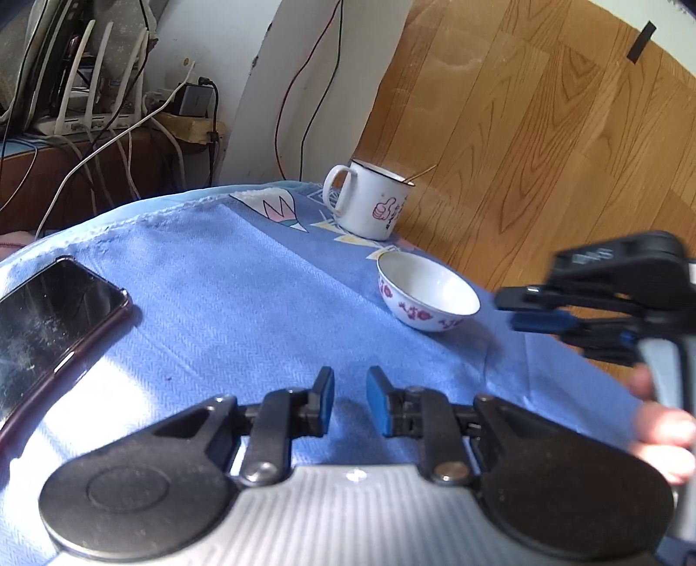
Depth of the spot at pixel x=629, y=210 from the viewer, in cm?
35.1 cm.
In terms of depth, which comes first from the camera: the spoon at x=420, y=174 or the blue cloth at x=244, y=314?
The blue cloth, I think.
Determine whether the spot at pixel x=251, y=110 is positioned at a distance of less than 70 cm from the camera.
Yes.
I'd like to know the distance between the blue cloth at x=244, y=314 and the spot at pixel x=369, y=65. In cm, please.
That's roughly 49.7 cm.
